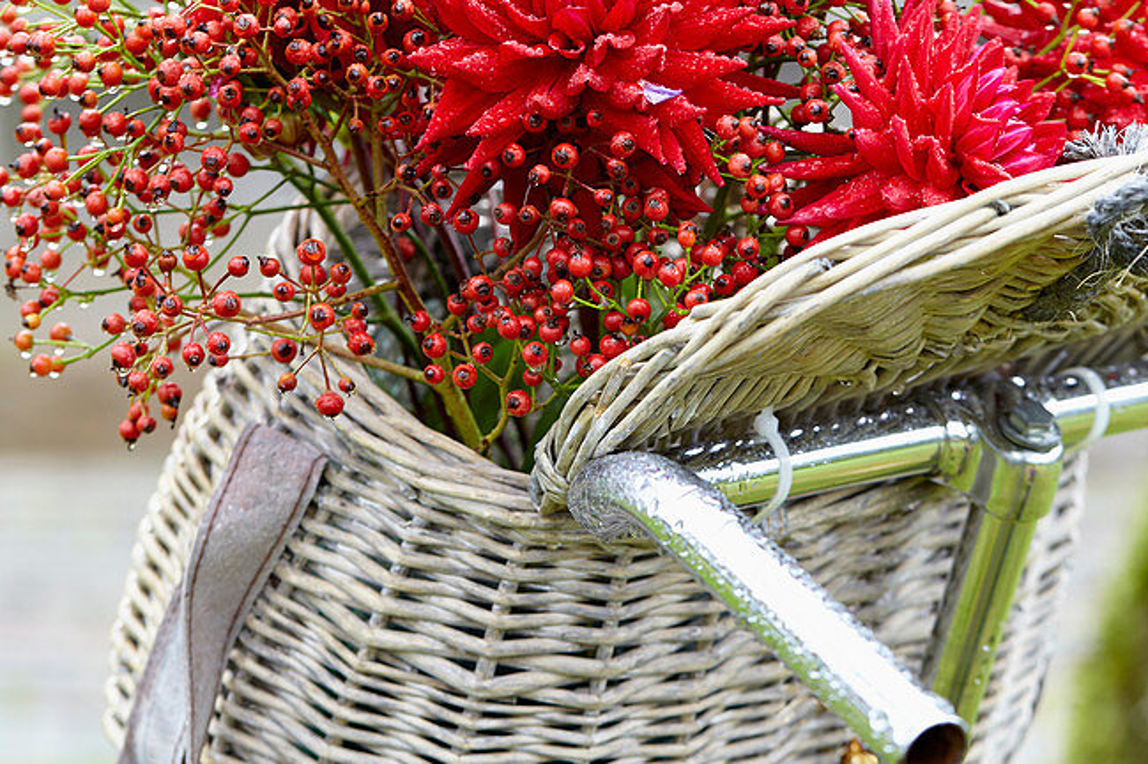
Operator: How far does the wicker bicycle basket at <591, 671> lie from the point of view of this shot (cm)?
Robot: roughly 94.3 cm
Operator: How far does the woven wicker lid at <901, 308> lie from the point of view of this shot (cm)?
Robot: roughly 86.8 cm
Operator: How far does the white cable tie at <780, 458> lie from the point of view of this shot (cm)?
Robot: roughly 91.6 cm
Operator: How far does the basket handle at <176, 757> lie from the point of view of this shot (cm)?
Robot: roughly 99.0 cm
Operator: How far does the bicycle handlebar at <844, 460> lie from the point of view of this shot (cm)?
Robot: roughly 92.9 cm
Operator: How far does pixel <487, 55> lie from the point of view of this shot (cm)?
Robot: roughly 87.4 cm
